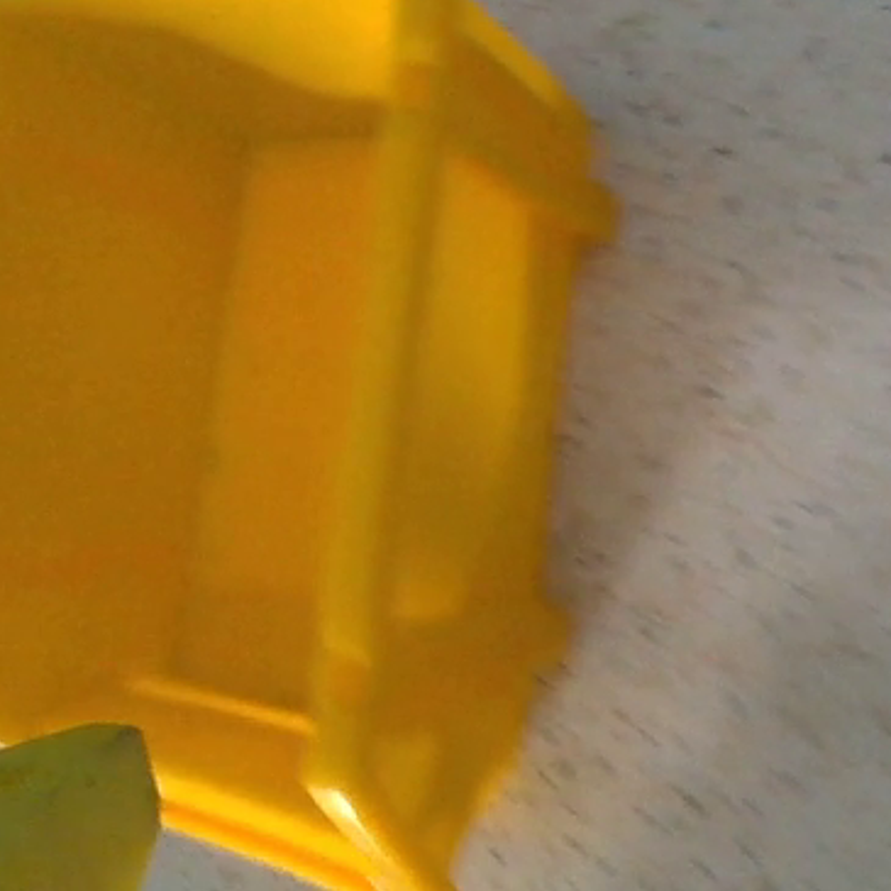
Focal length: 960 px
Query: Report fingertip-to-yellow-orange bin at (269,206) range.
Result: 19.5 cm, roughly.
